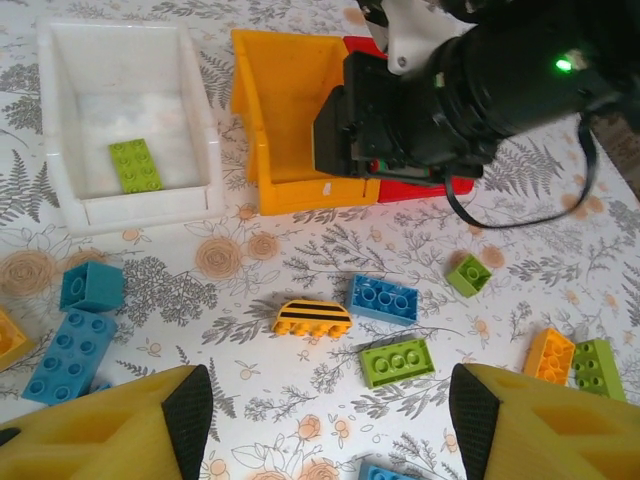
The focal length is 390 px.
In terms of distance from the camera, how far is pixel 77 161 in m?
0.325

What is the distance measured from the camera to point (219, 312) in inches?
12.94

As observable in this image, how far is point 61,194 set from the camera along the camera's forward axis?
0.920ft

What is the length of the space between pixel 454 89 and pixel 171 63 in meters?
0.304

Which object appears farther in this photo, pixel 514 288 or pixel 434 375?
pixel 514 288

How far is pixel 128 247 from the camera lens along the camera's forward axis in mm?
332

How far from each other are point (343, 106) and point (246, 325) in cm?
20.0

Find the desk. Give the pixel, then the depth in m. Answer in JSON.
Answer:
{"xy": [561, 230], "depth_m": 0.491}

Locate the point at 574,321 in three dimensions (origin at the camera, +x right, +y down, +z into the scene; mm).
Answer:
(280, 90, 431)

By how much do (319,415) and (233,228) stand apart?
0.594ft

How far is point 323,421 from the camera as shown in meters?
0.313

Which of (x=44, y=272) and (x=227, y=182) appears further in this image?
(x=227, y=182)

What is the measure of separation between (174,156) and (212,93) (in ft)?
0.324

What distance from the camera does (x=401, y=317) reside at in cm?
34.7

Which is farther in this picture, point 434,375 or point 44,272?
point 434,375

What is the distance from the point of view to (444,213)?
449 mm

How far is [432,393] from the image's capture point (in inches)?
13.74

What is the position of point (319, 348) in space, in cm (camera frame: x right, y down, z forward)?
(-0.3, 9.4, 33.9)
